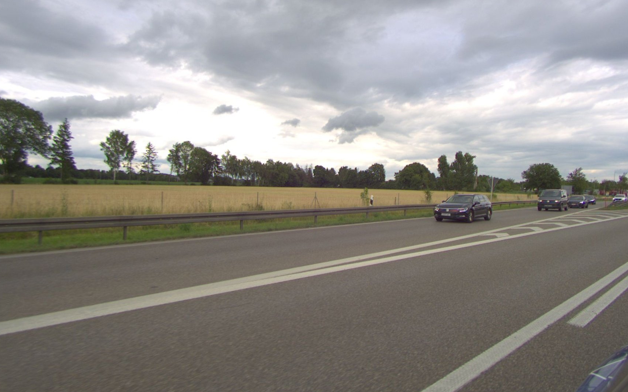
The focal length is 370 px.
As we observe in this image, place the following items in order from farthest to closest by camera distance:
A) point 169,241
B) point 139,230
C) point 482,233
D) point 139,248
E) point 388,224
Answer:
point 388,224 > point 482,233 > point 139,230 > point 169,241 > point 139,248

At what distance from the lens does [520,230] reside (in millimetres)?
14257

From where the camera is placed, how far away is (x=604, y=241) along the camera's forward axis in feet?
37.3

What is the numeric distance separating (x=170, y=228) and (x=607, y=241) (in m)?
14.0

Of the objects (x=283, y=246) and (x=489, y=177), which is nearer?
(x=283, y=246)

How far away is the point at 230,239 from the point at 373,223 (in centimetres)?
794

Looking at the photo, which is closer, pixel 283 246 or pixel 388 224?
pixel 283 246

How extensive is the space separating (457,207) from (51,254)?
55.4 ft

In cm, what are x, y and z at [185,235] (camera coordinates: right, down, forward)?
(-401, 118, 1134)

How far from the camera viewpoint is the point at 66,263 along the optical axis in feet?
23.3

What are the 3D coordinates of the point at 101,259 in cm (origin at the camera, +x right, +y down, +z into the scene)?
(-437, 126, 746)

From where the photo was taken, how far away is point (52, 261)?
7.30 m

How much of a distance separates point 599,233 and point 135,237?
1603cm

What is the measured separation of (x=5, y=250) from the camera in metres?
8.24

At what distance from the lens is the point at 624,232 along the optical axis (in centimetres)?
1416

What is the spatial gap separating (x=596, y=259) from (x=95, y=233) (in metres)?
13.4

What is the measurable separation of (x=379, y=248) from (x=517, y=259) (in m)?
3.09

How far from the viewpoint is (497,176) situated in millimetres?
36442

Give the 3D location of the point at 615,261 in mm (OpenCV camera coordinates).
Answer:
(6569, 1374, 8073)

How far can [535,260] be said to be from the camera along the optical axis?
320 inches

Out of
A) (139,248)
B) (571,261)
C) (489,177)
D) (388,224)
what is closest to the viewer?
(571,261)

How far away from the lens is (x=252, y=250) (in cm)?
890

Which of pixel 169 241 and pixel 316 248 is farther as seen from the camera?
pixel 169 241
